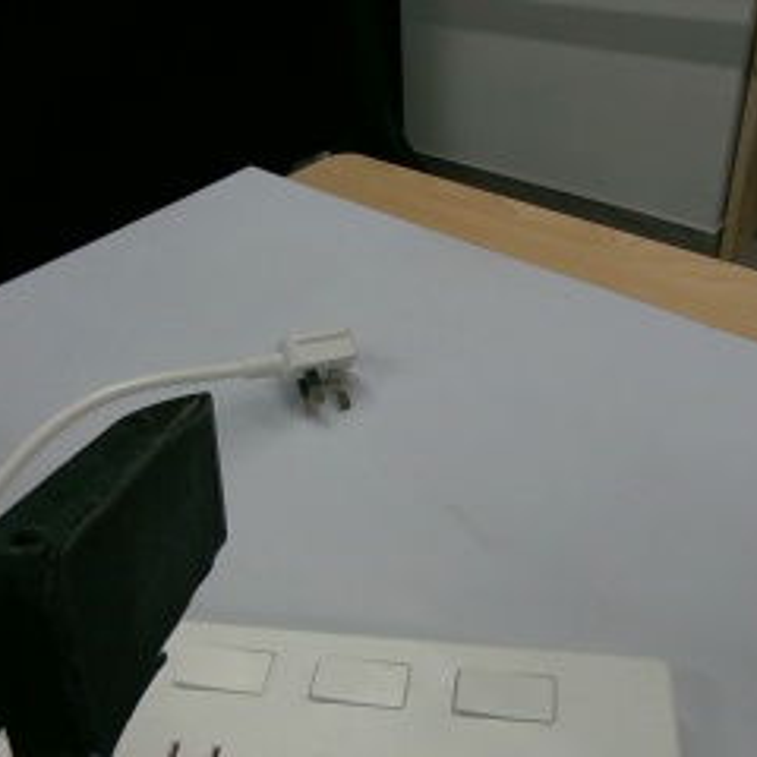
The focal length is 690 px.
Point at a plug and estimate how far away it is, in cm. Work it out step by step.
Pixel: (320, 354)
Edges: (315, 333), (321, 402)
Span in pixels = √((321 - 315)² + (402 - 333)²) = 69 px
Physical span ≈ 3.3 cm
Depth = focal length · physical span / span in pixels = 690 · 3.3 / 69 = 33.0 cm
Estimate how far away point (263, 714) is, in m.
0.20
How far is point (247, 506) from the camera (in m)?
0.30
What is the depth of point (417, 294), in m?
0.41
